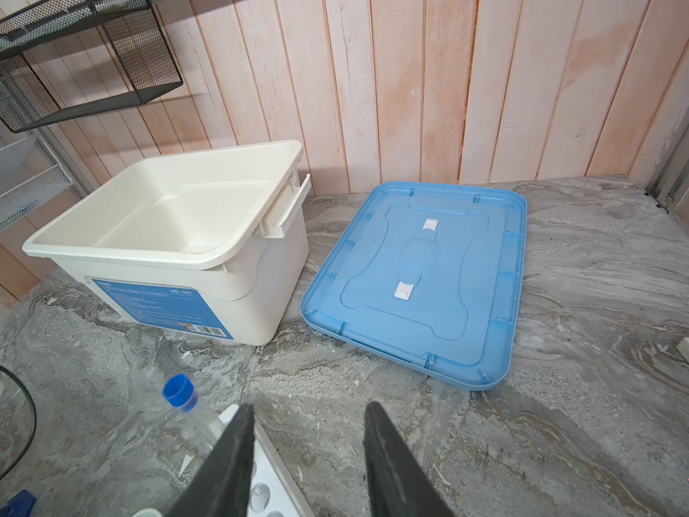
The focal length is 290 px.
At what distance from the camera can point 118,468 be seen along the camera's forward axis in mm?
287

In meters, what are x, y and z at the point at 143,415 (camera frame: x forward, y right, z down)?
(0.325, -0.246, 0.180)

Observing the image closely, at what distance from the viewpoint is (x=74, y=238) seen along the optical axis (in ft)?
1.200

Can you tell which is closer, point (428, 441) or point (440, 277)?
point (428, 441)

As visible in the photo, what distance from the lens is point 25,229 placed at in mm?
584

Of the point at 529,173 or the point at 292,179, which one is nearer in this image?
the point at 292,179

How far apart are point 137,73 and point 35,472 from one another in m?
0.615

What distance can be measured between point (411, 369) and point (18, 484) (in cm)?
46.0

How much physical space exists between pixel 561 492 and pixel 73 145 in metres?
1.019

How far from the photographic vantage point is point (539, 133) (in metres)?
0.498

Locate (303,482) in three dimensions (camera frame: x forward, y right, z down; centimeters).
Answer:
(26.7, -4.0, 19.4)

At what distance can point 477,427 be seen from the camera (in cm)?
28.7

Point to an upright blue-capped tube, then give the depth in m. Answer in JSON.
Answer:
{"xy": [183, 403], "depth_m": 0.165}

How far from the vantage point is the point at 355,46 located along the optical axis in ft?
1.481

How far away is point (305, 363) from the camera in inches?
13.71

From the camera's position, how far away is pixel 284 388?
0.331 m

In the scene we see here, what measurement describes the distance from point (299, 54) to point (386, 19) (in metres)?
0.141

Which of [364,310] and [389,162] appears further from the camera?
[389,162]
